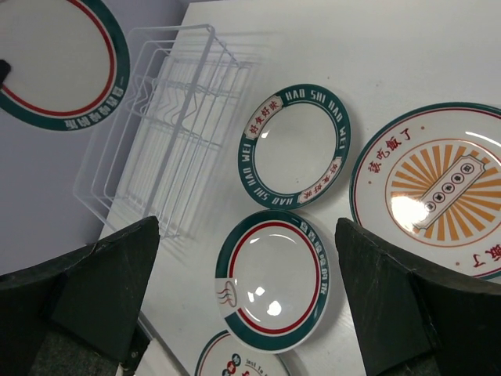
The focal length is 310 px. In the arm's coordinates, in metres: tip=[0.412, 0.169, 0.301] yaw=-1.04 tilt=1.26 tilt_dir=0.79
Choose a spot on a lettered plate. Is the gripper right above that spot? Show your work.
Lettered plate: pixel (294, 141)
Where the gripper would land: (401, 257)
Error right in the picture ≈ -0.137 m
Error up in the picture ≈ 0.185 m
Picture right, in the arm's axes = (cos(yaw), sin(yaw)) = (cos(-1.04), sin(-1.04)) = (0.506, -0.862)
Picture up, in the arm's axes = (-sin(yaw), cos(yaw)) = (0.862, 0.506)
Move = error right × picture right + error up × picture up = -0.137 × (0.506, -0.862) + 0.185 × (0.862, 0.506) = (0.090, 0.212) m
New position = tip + move = (0.412, 0.169) + (0.090, 0.212) = (0.502, 0.381) m
Distance to move = √(0.090² + 0.212²) = 0.230 m
Lined up (within 0.02 m)? 0.230 ≥ 0.02, so no
